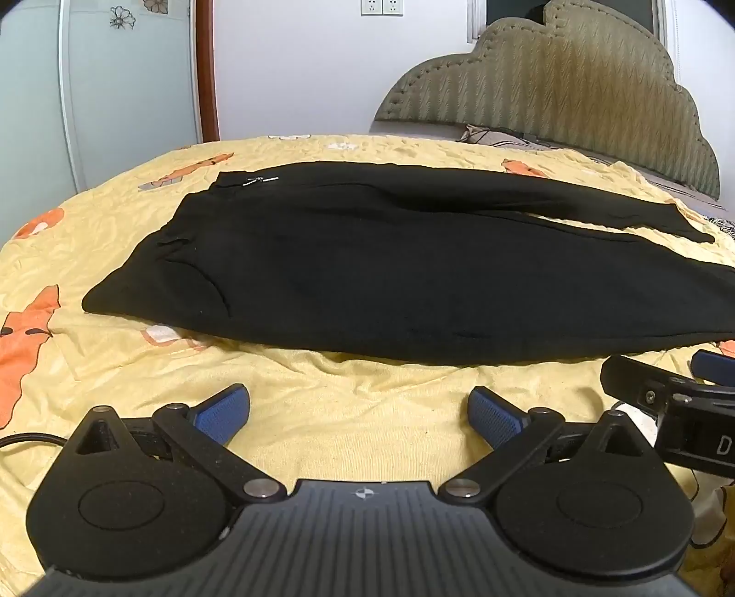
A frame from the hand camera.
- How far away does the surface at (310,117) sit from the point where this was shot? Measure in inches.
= 49.3
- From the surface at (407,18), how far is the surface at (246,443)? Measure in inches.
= 58.8
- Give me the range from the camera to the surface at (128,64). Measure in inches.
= 26.0
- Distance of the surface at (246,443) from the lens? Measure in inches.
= 4.8
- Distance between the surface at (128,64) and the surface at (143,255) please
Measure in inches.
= 39.6
